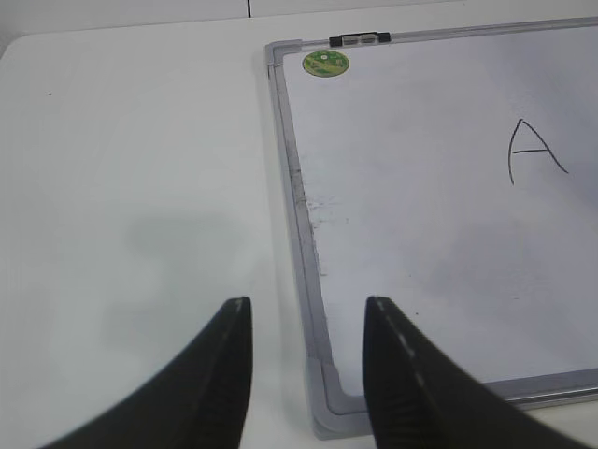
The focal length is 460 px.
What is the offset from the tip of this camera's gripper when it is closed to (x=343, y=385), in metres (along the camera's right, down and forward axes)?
(0.027, 0.082, 0.188)

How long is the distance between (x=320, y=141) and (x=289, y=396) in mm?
247

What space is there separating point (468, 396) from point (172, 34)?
61.7 cm

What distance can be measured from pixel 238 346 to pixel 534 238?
34.9cm

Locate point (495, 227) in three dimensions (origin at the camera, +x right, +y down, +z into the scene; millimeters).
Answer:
(164, 15, 387)

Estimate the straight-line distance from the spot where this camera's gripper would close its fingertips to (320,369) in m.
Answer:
0.208

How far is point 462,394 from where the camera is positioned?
75 millimetres

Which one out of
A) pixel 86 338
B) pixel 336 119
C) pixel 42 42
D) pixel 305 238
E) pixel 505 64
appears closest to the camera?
pixel 86 338

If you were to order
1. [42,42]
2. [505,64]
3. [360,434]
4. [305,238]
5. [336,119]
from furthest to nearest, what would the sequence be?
[42,42] → [505,64] → [336,119] → [305,238] → [360,434]

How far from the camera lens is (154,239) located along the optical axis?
1.285 feet

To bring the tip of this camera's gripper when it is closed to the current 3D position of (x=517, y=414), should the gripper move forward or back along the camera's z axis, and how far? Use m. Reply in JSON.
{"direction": "back", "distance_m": 0.050}

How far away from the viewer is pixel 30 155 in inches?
18.10

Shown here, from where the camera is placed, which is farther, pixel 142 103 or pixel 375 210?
pixel 142 103

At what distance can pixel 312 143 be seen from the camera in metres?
0.459

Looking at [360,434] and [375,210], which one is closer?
[360,434]

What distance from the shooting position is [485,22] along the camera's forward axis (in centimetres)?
59.9

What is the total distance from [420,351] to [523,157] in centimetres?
40.4

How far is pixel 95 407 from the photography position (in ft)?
1.003

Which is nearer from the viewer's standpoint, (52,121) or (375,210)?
(375,210)

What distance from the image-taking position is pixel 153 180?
0.436 meters

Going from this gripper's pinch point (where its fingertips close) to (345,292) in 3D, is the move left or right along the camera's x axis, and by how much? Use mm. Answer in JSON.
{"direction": "right", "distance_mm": 33}

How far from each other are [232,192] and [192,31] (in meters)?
0.292

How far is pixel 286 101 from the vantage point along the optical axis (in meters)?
0.503

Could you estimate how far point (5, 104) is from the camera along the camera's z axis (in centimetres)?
51.2

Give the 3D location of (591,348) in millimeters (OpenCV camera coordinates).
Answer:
(202, 96, 320)

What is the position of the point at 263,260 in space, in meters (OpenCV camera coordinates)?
(-0.030, 0.042, 0.375)
